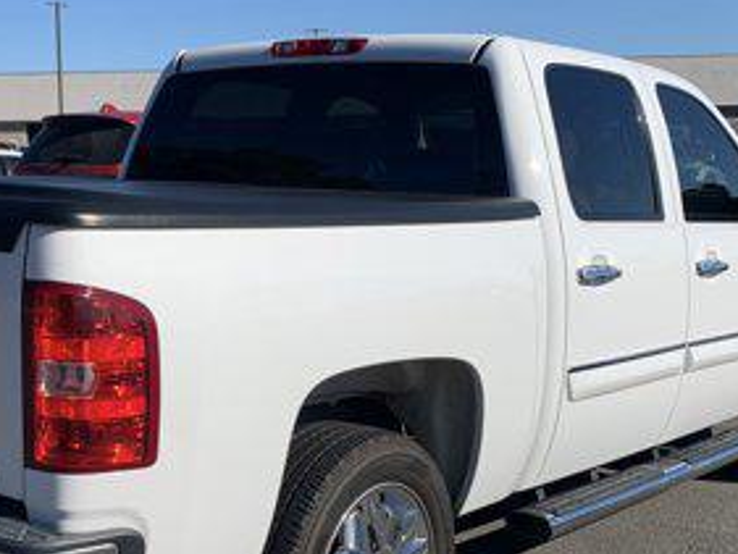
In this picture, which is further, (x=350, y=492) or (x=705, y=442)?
(x=705, y=442)

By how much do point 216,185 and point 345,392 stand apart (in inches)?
54.9

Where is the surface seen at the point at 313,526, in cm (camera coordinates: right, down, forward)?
(-14, 64, 346)

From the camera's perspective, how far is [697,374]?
5.47m

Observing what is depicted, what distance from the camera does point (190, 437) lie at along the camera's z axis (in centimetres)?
309

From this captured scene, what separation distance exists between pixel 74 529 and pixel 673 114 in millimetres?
3486

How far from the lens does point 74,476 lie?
2940mm

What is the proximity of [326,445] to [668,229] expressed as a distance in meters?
2.09

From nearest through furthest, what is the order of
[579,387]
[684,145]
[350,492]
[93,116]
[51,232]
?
[51,232]
[350,492]
[579,387]
[684,145]
[93,116]

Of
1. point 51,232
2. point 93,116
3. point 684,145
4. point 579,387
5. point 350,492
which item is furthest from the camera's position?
point 93,116

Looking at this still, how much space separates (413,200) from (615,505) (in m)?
1.53

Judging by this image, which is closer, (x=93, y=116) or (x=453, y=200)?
(x=453, y=200)

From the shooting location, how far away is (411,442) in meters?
3.84

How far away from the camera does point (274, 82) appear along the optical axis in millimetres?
5139

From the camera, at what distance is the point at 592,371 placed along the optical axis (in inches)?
184

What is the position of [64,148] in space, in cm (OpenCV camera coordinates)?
(-320, -136, 1419)

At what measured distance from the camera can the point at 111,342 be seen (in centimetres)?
292

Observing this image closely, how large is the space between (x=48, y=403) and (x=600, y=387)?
2.34m

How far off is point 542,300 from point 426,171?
26.2 inches

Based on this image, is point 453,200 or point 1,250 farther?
point 453,200

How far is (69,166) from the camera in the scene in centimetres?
1394

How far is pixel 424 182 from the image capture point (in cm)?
470

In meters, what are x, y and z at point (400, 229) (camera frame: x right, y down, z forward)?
(0.08, -0.13, 3.73)
